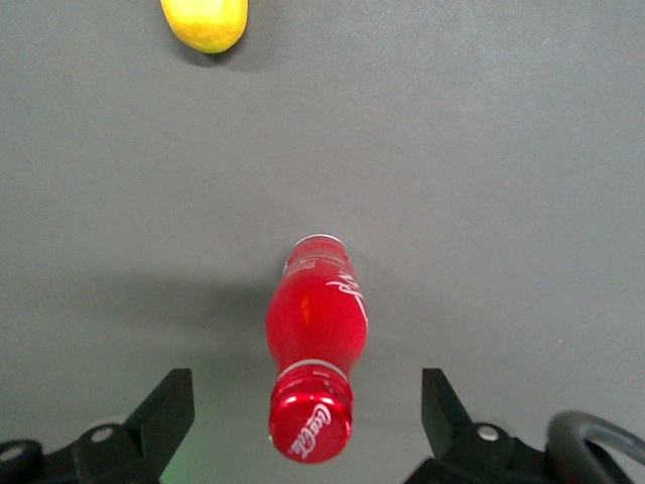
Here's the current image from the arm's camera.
Please determine how far apart the spot at pixel (78,297) and the spot at pixel (271,51) are. (in meters)

0.235m

Could you estimate how far the spot at pixel (213,160) is from the camera in meters?

I'd say 0.279m.

What is the true 3D distance from the spot at pixel (213,160) to the spot at pixel (475,157) in meters?

Somewhere around 0.191m.

closer to camera: the spot at pixel (271,51) or the spot at pixel (209,334)?

That would be the spot at pixel (271,51).

